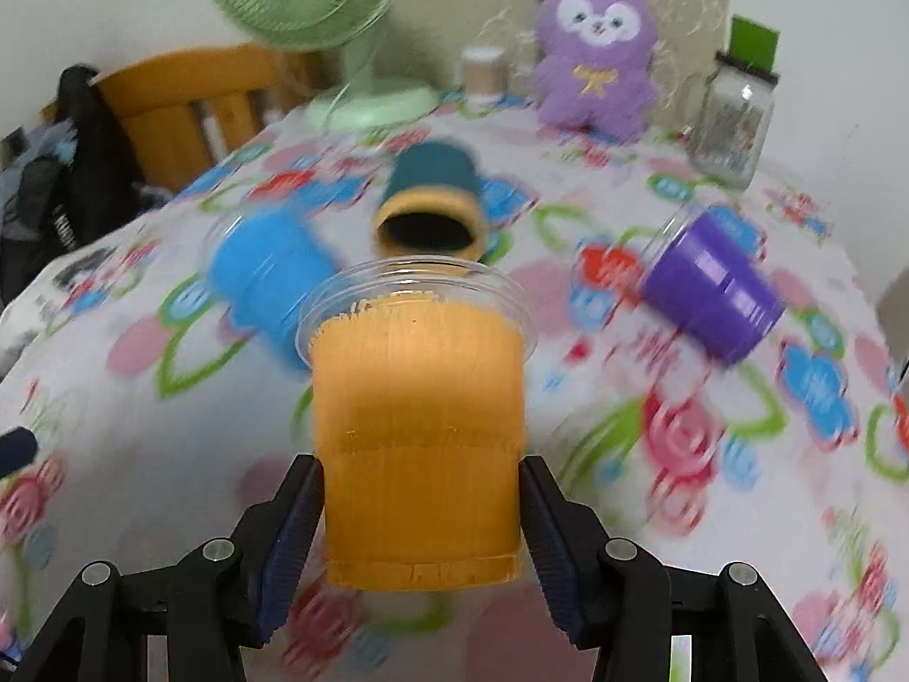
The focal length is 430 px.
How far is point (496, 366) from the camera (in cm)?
11.1
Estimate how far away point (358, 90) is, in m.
0.46
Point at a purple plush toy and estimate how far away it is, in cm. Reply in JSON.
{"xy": [595, 26], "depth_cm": 33.2}
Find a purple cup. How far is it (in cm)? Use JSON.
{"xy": [701, 283], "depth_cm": 19.1}
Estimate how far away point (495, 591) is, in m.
0.15
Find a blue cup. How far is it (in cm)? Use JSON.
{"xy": [268, 260], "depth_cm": 20.3}
